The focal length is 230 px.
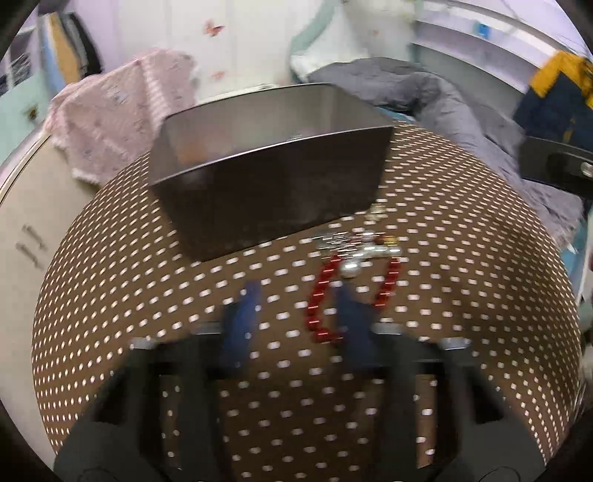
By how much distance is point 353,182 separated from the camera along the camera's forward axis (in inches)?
5.34

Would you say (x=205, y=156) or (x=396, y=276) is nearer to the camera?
(x=396, y=276)

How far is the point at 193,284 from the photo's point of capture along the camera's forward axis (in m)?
0.129

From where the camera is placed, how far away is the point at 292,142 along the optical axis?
0.099 meters

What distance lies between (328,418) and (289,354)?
0.040m

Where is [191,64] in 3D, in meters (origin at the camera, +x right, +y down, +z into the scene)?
(-0.618, -0.961, 0.969)

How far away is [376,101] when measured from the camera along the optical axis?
3.167 feet

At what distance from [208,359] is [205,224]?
0.242 ft

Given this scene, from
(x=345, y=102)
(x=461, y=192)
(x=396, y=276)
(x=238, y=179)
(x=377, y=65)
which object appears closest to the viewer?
(x=238, y=179)

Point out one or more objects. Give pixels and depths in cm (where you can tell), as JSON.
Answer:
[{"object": "red bead bracelet", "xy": [318, 300]}, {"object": "dark metal box", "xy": [267, 193], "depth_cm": 11.7}]

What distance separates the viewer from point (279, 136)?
19.2 cm

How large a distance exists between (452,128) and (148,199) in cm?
83.7

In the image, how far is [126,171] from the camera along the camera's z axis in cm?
21.3

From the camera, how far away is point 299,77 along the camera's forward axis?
1248 mm

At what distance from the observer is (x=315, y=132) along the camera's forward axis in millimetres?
201

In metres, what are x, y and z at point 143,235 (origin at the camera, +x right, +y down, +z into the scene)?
(-0.123, 0.005, 0.154)

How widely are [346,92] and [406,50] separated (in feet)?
6.967

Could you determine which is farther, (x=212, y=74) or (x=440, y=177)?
(x=212, y=74)
